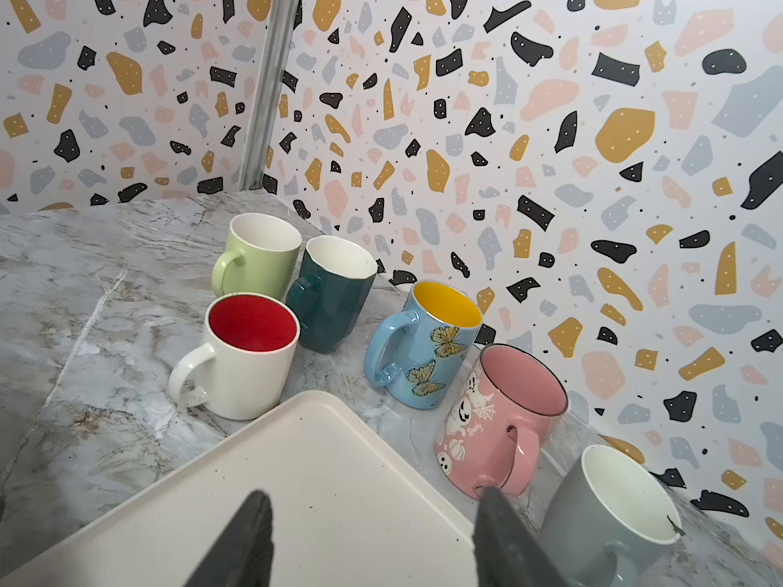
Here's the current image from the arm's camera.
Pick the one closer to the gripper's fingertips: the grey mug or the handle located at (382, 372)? The grey mug.
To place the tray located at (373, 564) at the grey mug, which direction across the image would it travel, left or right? Right.
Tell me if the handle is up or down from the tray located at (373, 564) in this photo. Up.
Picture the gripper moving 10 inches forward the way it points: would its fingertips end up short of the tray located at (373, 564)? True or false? False.
